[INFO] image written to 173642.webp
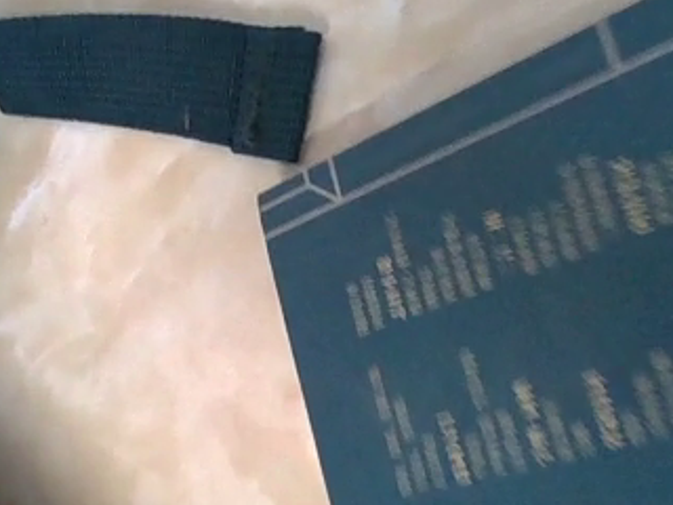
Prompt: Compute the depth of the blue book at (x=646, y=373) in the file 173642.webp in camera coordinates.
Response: 0.122 m.

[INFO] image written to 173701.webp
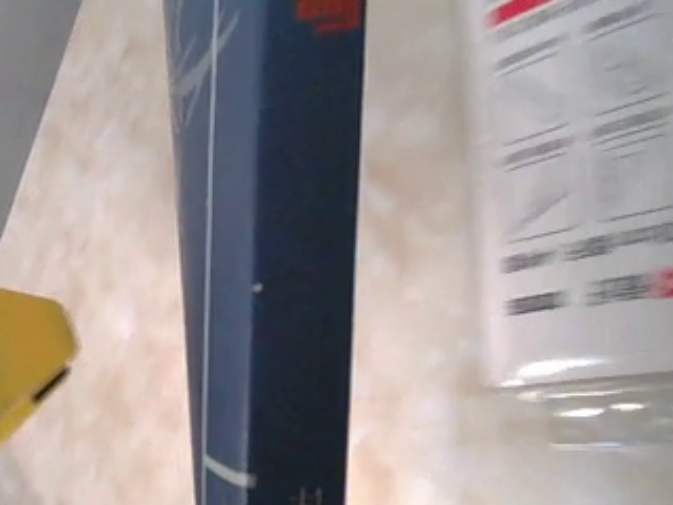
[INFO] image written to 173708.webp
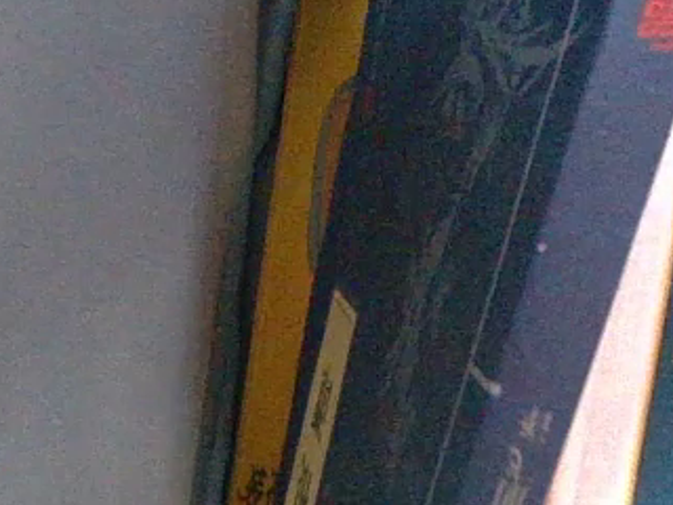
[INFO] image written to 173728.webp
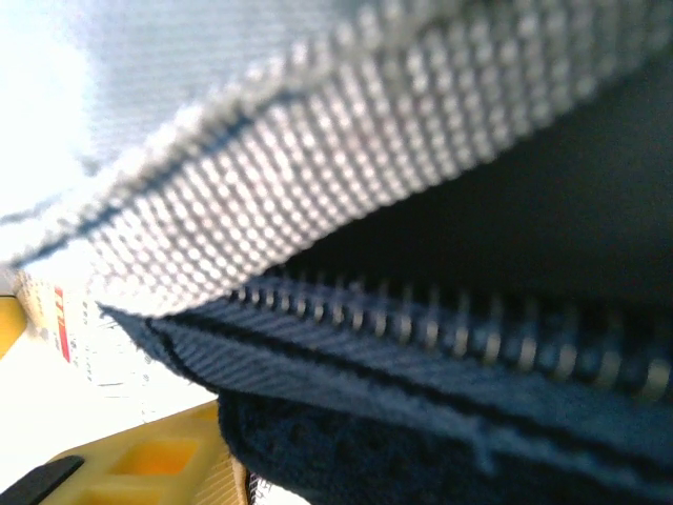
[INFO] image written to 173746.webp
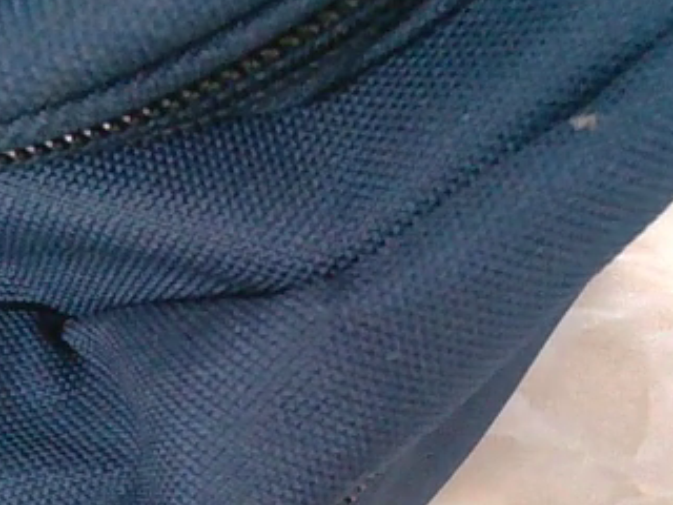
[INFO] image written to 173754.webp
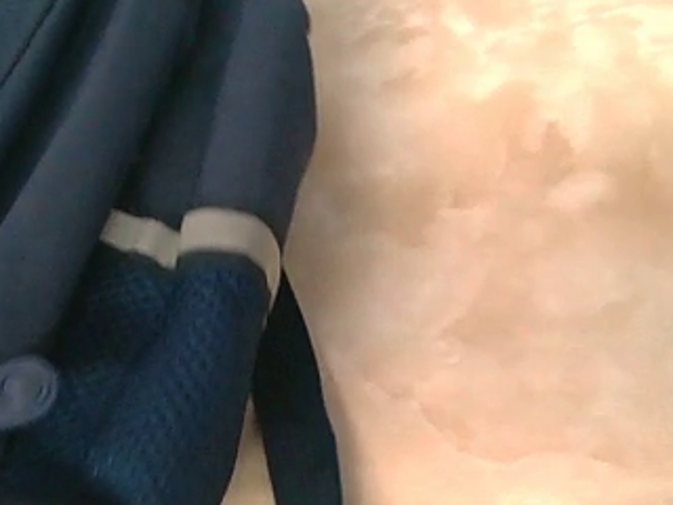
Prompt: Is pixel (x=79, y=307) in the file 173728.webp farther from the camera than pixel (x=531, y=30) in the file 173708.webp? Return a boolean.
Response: True

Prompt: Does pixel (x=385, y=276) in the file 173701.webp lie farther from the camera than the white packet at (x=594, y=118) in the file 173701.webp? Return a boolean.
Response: True

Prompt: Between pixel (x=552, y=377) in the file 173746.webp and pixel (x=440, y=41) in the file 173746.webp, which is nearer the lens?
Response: Pixel (x=440, y=41) in the file 173746.webp.

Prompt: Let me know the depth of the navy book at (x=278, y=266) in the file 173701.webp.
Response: 0.057 m.

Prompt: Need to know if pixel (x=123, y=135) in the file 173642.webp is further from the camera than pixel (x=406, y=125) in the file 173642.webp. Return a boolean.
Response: True

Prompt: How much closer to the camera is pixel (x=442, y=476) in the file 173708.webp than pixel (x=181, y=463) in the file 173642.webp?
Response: 0.095 m.

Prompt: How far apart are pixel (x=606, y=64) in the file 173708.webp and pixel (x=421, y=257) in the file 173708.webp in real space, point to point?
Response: 0.034 m.

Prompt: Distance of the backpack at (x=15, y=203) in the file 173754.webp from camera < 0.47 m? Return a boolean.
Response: True

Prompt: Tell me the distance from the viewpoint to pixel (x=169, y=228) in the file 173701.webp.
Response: 0.414 m.

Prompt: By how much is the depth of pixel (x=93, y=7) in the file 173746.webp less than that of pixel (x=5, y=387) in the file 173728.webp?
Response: 0.148 m.

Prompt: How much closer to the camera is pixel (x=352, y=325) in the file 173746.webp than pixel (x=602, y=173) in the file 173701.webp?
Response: 0.184 m.

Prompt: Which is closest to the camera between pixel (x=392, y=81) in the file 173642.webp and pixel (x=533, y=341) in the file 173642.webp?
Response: Pixel (x=533, y=341) in the file 173642.webp.

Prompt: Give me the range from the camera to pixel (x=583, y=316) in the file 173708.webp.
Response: 0.075 m.

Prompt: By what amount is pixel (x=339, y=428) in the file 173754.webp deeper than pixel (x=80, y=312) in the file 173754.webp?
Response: 0.048 m.

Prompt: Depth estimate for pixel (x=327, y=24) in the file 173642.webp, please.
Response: 0.166 m.

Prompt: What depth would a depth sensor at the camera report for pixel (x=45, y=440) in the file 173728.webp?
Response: 0.201 m.

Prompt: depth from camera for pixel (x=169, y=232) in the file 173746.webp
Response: 0.080 m.

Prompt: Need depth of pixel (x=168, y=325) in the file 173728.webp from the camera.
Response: 0.070 m.

